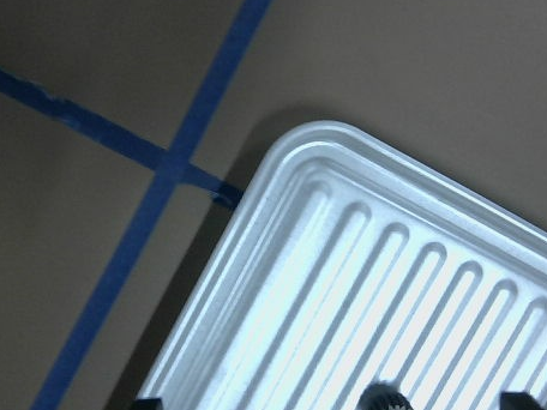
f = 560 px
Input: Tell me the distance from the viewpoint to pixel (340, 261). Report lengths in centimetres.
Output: About 23.1 cm
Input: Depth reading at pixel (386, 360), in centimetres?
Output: About 24.1 cm
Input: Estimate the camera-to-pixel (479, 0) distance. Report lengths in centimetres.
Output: About 22.7 cm
